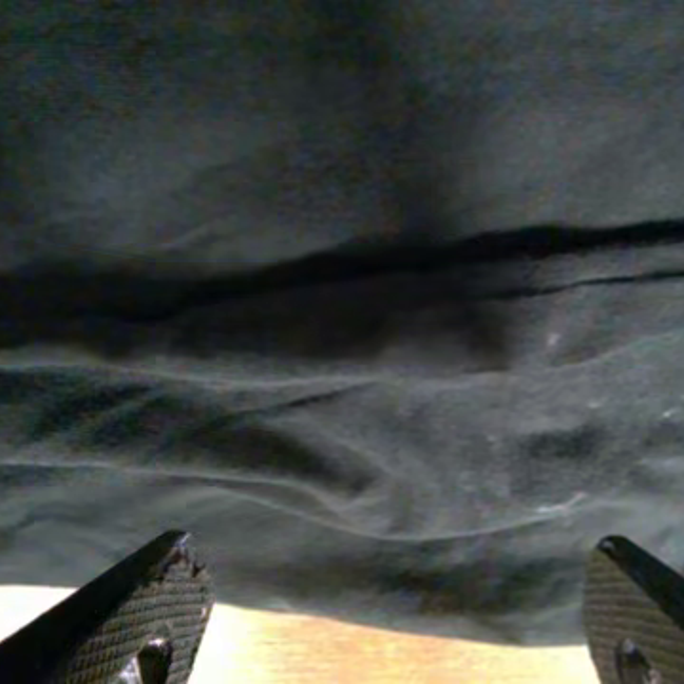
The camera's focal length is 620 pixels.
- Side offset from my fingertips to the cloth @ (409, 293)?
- right: 3 millimetres
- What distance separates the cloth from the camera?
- about 114 millimetres
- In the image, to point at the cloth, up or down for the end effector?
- up
